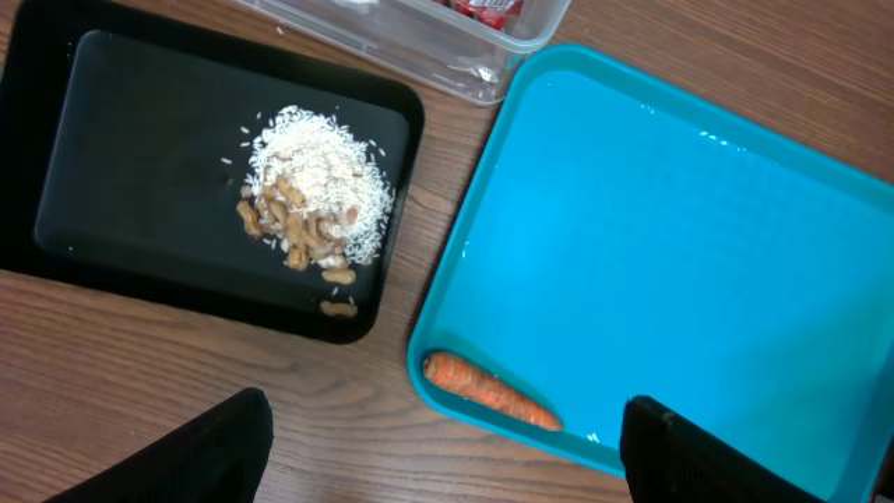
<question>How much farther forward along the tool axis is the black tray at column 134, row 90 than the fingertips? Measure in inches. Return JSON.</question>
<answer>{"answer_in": 11.1}</answer>
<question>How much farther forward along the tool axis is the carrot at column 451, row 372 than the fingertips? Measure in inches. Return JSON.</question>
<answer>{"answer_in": 7.5}</answer>
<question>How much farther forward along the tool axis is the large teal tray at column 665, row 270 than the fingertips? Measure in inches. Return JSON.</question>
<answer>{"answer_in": 10.3}</answer>
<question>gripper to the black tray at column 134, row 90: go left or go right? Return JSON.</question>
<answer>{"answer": "left"}</answer>
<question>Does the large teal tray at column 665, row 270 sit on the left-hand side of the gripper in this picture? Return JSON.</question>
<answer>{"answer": false}</answer>
